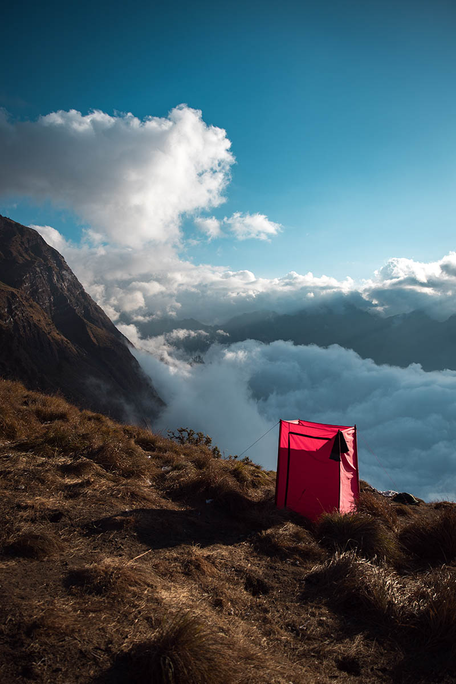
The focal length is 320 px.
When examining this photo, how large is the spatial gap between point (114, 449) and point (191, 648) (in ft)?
19.7

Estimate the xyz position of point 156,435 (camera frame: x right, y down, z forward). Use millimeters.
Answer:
(-2614, 3427, 11672)

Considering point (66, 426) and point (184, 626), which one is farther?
point (66, 426)

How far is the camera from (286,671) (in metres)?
3.00

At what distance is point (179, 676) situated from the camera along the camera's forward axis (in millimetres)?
2510

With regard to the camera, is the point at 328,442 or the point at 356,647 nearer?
the point at 356,647

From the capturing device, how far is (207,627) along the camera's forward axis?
10.7 ft

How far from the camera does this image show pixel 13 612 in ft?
9.98

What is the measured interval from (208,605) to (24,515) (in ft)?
10.3

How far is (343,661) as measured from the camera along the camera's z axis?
3309mm

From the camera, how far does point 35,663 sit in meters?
2.57

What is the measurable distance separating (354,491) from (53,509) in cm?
696

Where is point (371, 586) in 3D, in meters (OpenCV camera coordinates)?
(1.91, 3.25, 4.25)

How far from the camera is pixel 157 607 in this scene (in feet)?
11.6

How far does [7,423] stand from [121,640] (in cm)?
696

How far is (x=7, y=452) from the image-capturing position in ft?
23.2

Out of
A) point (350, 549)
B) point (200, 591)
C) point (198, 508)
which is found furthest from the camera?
point (198, 508)

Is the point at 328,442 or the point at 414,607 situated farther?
the point at 328,442

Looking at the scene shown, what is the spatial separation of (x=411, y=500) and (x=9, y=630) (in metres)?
13.8

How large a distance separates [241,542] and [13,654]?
13.1 ft

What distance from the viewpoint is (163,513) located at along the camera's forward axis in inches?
250

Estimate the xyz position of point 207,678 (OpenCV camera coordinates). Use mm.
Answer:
(-159, 2651, 2516)

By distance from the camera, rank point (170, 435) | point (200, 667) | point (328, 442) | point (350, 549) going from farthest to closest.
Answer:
point (170, 435), point (328, 442), point (350, 549), point (200, 667)
